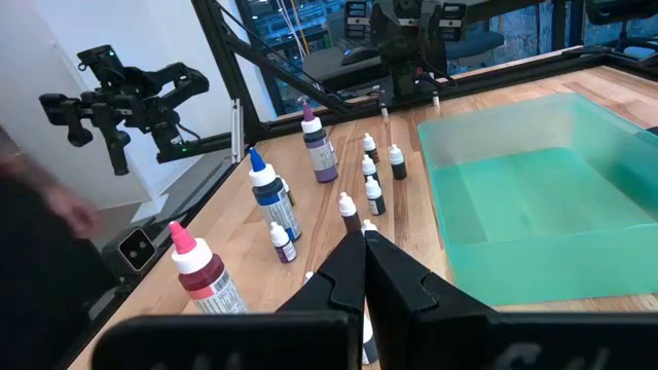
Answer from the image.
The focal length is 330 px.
Is the point at column 129, row 42 nearer than 300 centimeters to the camera or not?
A. No
B. Yes
Answer:
B.
Is the point at column 112, row 121 nearer than 27 centimeters to the camera or not?
A. Yes
B. No
Answer:
B.
Is the point at column 267, row 173 nearer than 60 centimeters to the camera or not?
A. Yes
B. No
Answer:
A.
Is the point at column 565, row 63 nearer than 100 centimeters to the camera or not?
A. No
B. Yes
Answer:
B.
